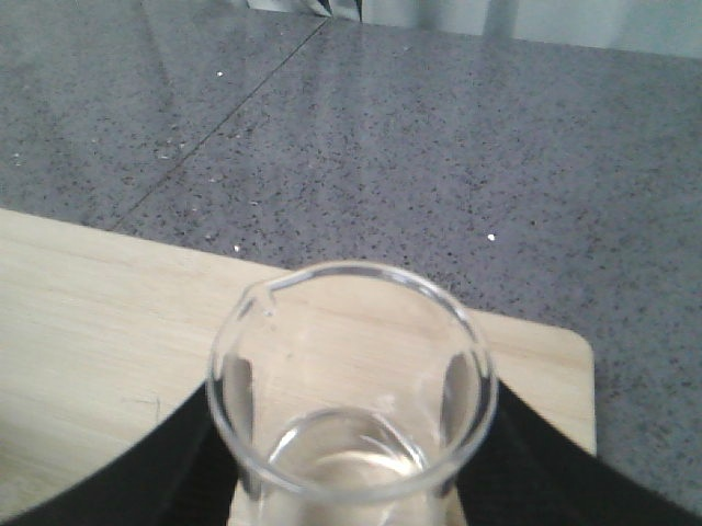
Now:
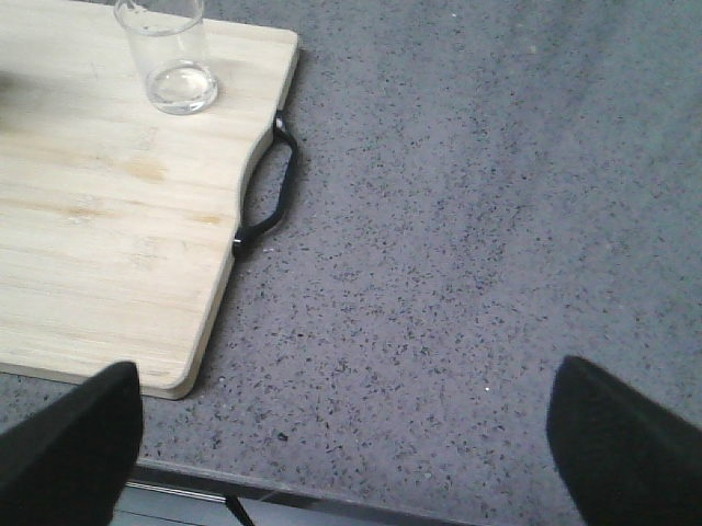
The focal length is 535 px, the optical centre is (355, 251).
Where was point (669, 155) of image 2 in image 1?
out of view
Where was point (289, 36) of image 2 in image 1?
[572, 343]
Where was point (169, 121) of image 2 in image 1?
out of view
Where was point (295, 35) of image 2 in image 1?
[587, 345]
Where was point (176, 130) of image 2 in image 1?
out of view
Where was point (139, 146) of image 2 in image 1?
out of view
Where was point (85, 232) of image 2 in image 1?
out of view
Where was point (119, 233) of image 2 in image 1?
out of view
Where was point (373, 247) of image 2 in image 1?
out of view
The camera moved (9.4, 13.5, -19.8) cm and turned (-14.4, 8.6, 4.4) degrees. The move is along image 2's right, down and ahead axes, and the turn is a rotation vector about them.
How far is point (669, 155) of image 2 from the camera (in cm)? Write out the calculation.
Same point in image 1: out of view, so can't triangulate
Estimated depth ≈ 37.3 cm
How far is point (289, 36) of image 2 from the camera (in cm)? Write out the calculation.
Same point in image 1: (572, 343)
Lens distortion: small
With the camera's turn undone = (572, 343) rotated by (14.4, -8.6, -4.4) degrees = (483, 193)
Shift in x = 483 - 289 = 194 px
Pixels from centre = 483 - 355 = 128 px
Depth = (focal length × move right - pixels from centre × move ahead) / shift = (535 × 9.4 - 128 × (-19.8)) / 194 = (5029 - (-2534.4)) / 194 = 7563.4 / 194 = 39.0 cm
